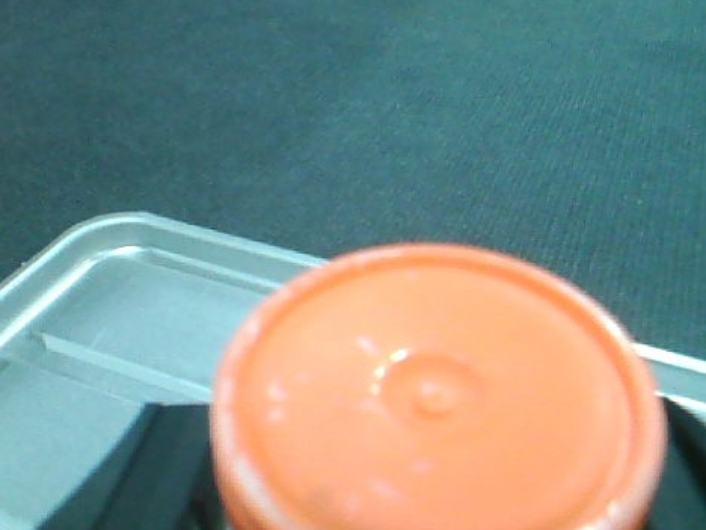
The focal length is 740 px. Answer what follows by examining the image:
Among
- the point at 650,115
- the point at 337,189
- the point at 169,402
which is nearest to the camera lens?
the point at 169,402

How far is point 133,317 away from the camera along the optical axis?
196mm

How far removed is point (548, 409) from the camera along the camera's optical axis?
7.6 centimetres

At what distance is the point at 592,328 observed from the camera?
8.2cm

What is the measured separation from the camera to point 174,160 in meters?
0.258

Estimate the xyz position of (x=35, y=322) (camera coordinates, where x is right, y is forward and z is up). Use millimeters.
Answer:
(-79, 195, -14)

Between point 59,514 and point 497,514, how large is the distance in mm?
45

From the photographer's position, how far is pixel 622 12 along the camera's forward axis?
1.199ft

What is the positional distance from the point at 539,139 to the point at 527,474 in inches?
8.43

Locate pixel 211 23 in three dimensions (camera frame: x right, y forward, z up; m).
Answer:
(-0.066, 0.352, 0.113)

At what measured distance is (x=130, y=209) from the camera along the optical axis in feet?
0.775

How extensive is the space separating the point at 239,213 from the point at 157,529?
163 mm

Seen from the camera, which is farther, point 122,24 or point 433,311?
point 122,24

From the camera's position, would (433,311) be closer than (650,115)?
Yes

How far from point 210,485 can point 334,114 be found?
21.2 cm

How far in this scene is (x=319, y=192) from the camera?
9.58 inches

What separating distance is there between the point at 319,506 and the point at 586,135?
23.1cm

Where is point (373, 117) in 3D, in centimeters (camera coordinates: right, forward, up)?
(0.8, 28.2, 5.6)

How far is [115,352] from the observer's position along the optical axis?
0.187m

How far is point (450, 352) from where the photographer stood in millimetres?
80

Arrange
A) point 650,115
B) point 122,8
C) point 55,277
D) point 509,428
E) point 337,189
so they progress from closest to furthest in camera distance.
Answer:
point 509,428 → point 55,277 → point 337,189 → point 650,115 → point 122,8

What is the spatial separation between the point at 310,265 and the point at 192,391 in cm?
4.8

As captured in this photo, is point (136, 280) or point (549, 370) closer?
point (549, 370)
